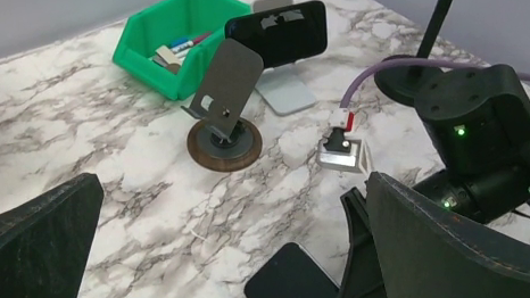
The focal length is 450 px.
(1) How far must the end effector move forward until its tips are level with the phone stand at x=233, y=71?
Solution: Approximately 28 centimeters.
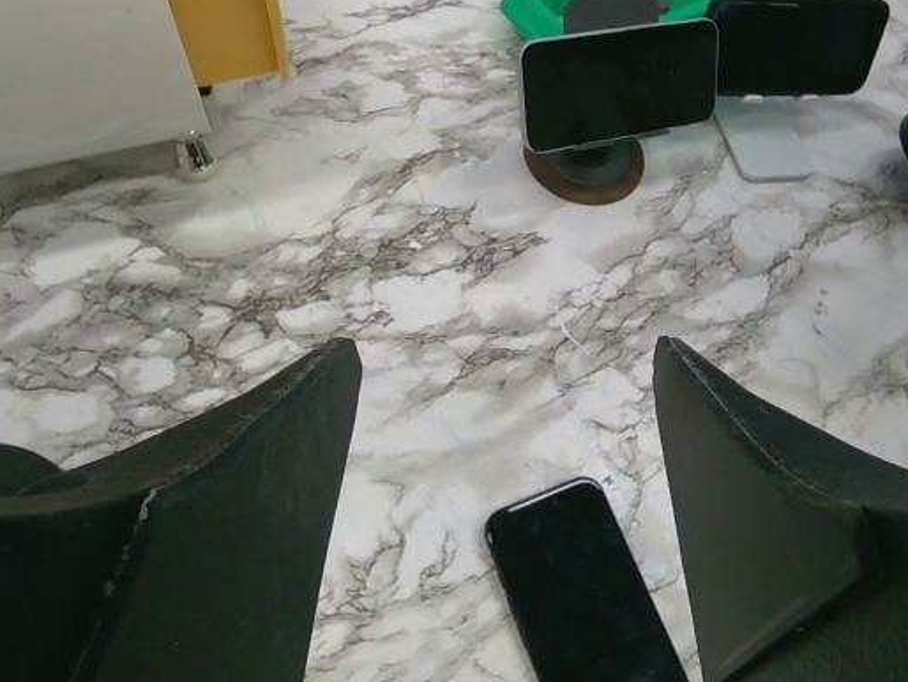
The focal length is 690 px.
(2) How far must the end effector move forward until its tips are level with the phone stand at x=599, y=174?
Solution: Approximately 30 centimeters.
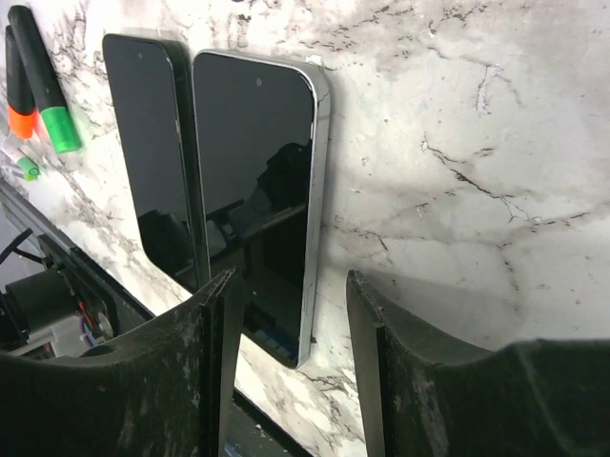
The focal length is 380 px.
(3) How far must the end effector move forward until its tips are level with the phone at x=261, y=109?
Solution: Approximately 4 centimeters.
